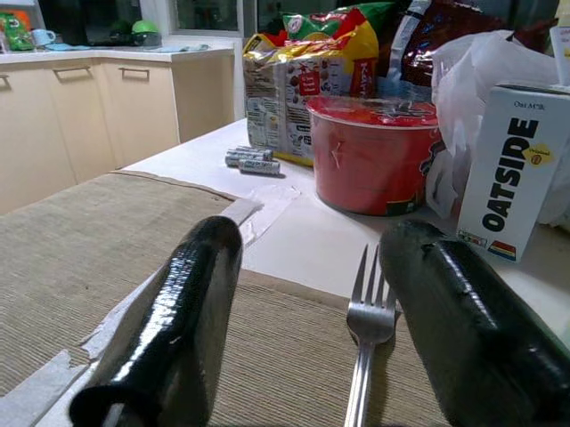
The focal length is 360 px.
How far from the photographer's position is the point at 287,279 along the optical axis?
0.231 metres

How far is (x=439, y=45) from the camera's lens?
0.343 meters

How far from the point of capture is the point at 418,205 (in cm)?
31.4

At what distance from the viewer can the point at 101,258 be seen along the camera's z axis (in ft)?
0.812

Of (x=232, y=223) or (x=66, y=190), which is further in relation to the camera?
(x=66, y=190)

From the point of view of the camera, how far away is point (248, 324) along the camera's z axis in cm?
19.7

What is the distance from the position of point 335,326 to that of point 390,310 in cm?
3.4

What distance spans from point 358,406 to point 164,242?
17.7 centimetres

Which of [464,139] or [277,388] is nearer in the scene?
[277,388]

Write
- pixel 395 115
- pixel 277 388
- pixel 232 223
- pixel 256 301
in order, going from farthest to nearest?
pixel 395 115, pixel 256 301, pixel 277 388, pixel 232 223

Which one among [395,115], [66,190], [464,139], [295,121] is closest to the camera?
[464,139]

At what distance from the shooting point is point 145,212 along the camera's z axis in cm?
30.8

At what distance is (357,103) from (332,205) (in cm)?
9.6

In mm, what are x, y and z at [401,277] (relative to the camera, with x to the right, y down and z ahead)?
(30, 18, 92)

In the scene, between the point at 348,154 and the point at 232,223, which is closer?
the point at 232,223

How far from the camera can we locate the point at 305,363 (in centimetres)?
17.4

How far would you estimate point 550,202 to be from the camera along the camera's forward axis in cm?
24.6

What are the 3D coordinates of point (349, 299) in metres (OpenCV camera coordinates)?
(0.039, 0.055, 0.216)

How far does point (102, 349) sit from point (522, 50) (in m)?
0.297

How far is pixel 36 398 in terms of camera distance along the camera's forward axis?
0.157m

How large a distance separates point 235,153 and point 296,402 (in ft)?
1.030

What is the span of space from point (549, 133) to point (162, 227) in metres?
0.270

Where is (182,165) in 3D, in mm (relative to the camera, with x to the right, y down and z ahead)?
(-118, -51, 414)
